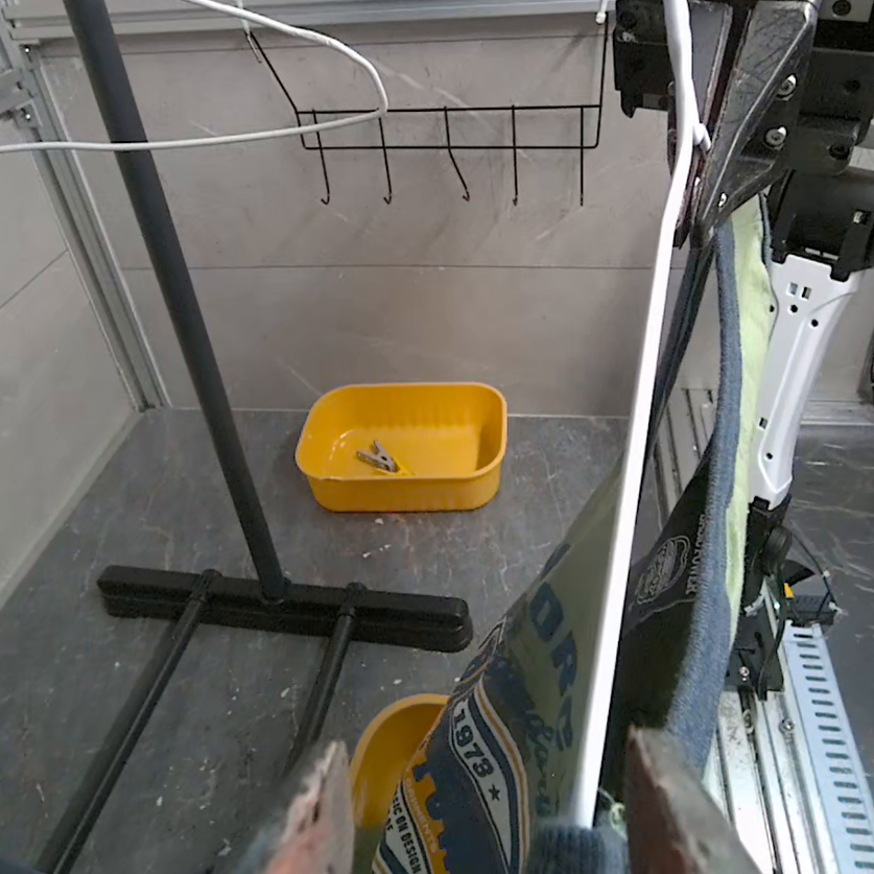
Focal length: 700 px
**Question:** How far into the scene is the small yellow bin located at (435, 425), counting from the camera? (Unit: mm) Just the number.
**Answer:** 929

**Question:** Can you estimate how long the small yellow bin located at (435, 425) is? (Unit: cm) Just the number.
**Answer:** 25.6

